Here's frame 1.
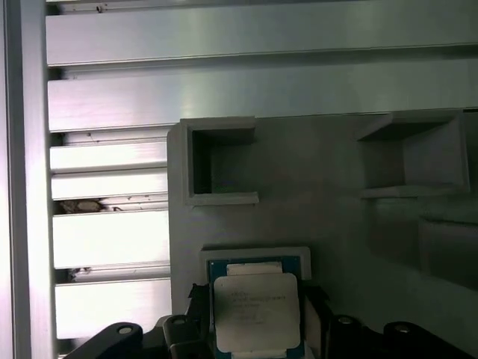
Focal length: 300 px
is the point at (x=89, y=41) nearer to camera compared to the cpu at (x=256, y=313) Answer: No
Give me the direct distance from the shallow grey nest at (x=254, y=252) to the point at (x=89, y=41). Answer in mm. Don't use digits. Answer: One hundred fifty-seven millimetres
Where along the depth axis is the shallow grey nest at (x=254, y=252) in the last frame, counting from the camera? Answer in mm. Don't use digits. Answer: One hundred fifty-four millimetres
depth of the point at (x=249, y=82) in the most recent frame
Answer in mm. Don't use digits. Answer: One hundred seventy-five millimetres
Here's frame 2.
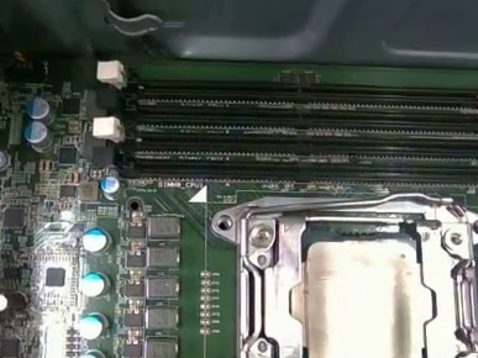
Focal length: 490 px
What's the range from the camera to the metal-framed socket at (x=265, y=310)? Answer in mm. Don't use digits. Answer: One hundred sixty-seven millimetres
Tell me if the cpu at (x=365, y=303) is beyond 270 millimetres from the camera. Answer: No
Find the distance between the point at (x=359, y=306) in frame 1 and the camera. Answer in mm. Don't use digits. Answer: One hundred sixty-five millimetres
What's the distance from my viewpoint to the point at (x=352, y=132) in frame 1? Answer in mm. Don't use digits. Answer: One hundred sixty-nine millimetres
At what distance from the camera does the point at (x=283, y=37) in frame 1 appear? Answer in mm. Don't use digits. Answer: One hundred seventy-seven millimetres
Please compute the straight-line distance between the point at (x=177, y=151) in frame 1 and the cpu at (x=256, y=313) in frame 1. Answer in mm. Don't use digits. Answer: Ninety-five millimetres
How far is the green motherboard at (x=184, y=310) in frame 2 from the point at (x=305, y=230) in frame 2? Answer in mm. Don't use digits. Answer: Fifty-one millimetres
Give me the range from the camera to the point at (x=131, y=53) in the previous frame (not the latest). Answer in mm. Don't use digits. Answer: One hundred seventy-five millimetres
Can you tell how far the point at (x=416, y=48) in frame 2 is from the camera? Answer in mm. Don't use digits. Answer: One hundred ninety millimetres
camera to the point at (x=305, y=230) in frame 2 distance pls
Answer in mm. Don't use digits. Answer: One hundred seventy-five millimetres
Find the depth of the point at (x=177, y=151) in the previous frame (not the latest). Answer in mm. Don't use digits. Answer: One hundred sixty-seven millimetres
